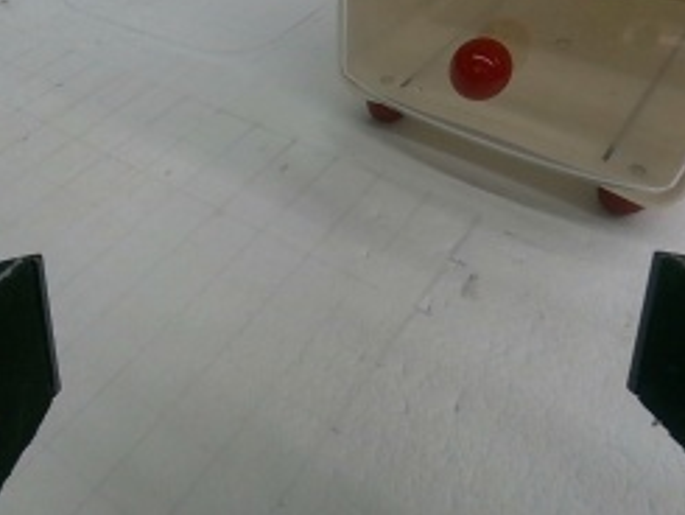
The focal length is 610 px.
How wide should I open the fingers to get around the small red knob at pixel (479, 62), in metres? Approximately 0.016 m.
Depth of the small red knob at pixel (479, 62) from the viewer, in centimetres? I'd estimate 16.7 cm.
